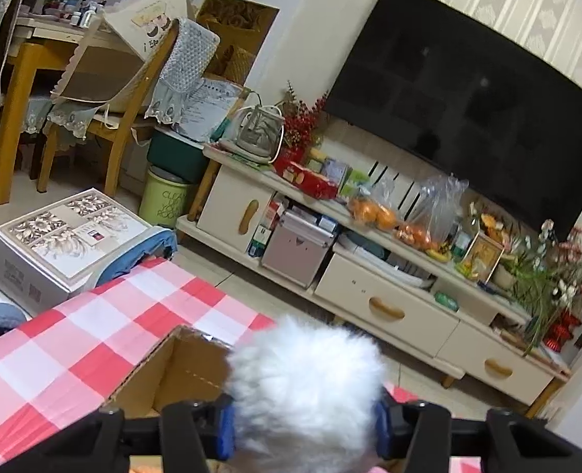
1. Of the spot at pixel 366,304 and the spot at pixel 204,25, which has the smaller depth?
The spot at pixel 366,304, it seems.
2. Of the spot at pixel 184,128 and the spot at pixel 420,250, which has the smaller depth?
The spot at pixel 420,250, it seems.
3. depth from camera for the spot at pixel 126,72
Around 4.3 feet.
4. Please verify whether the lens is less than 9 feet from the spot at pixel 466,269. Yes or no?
Yes.
